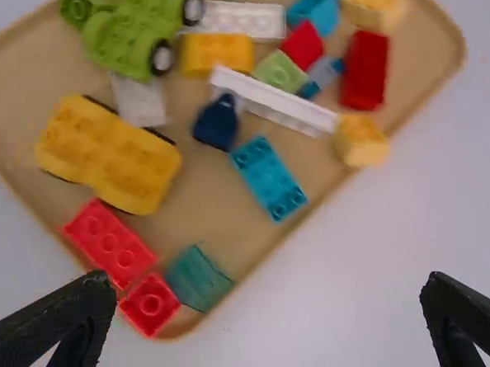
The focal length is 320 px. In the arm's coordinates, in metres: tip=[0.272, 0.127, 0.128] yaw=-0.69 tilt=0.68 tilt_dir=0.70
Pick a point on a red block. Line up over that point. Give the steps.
Red block: pixel (109, 243)
Where the gripper would land: (237, 259)
Gap right in the image ≈ -0.093 m
Gap up in the image ≈ 0.013 m
Image right, in the arm's axes = (cos(yaw), sin(yaw)) = (cos(-0.69), sin(-0.69)) = (0.771, -0.637)
Image up, in the arm's axes = (-sin(yaw), cos(yaw)) = (0.637, 0.771)
Move = gap right * image right + gap up * image up = -0.093 * (0.771, -0.637) + 0.013 * (0.637, 0.771) = (-0.063, 0.069) m
New position = tip + move = (0.272, 0.127) + (-0.063, 0.069) = (0.209, 0.196) m
Length of the move = sqrt((-0.063)^2 + 0.069^2) = 0.093 m
Already lined up (within 0.02 m)? 0.093 >= 0.02, so no
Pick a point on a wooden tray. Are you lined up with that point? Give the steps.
Wooden tray: pixel (233, 228)
Where the gripper would land: (237, 259)
Gap right in the image ≈ -0.003 m
Gap up in the image ≈ 0.025 m
Image right, in the arm's axes = (cos(yaw), sin(yaw)) = (cos(-0.69), sin(-0.69)) = (0.771, -0.637)
Image up, in the arm's axes = (-sin(yaw), cos(yaw)) = (0.637, 0.771)
Move = gap right * image right + gap up * image up = -0.003 * (0.771, -0.637) + 0.025 * (0.637, 0.771) = (0.014, 0.021) m
New position = tip + move = (0.272, 0.127) + (0.014, 0.021) = (0.286, 0.148) m
Length of the move = sqrt(0.014^2 + 0.021^2) = 0.025 m
Lined up (within 0.02 m)? 0.025 >= 0.02, so no
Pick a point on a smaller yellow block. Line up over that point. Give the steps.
Smaller yellow block: pixel (214, 53)
Where the gripper would land: (237, 259)
Gap right in the image ≈ -0.021 m
Gap up in the image ≈ 0.160 m
Image right, in the arm's axes = (cos(yaw), sin(yaw)) = (cos(-0.69), sin(-0.69)) = (0.771, -0.637)
Image up, in the arm's axes = (-sin(yaw), cos(yaw)) = (0.637, 0.771)
Move = gap right * image right + gap up * image up = -0.021 * (0.771, -0.637) + 0.160 * (0.637, 0.771) = (0.086, 0.137) m
New position = tip + move = (0.272, 0.127) + (0.086, 0.137) = (0.358, 0.264) m
Length of the move = sqrt(0.086^2 + 0.137^2) = 0.162 m
Already lined up (within 0.02 m)? 0.162 >= 0.02, so no
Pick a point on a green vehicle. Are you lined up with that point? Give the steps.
Green vehicle: pixel (143, 34)
Where the gripper would land: (237, 259)
Gap right in the image ≈ -0.071 m
Gap up in the image ≈ 0.160 m
Image right, in the arm's axes = (cos(yaw), sin(yaw)) = (cos(-0.69), sin(-0.69)) = (0.771, -0.637)
Image up, in the arm's axes = (-sin(yaw), cos(yaw)) = (0.637, 0.771)
Move = gap right * image right + gap up * image up = -0.071 * (0.771, -0.637) + 0.160 * (0.637, 0.771) = (0.047, 0.169) m
New position = tip + move = (0.272, 0.127) + (0.047, 0.169) = (0.319, 0.296) m
Length of the move = sqrt(0.047^2 + 0.169^2) = 0.175 m
Lined up (within 0.02 m)? 0.175 >= 0.02, so no
